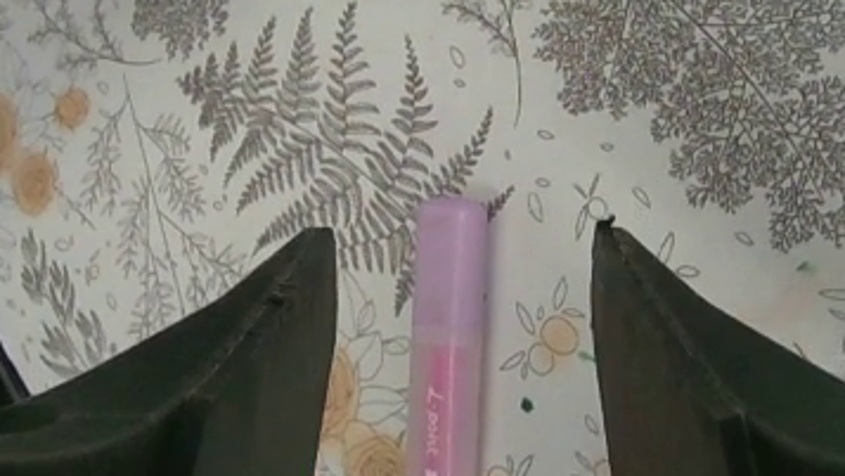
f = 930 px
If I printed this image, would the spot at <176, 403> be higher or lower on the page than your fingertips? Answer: lower
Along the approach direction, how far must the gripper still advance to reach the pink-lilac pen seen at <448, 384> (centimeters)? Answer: 4
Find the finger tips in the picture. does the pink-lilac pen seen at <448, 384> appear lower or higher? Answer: lower
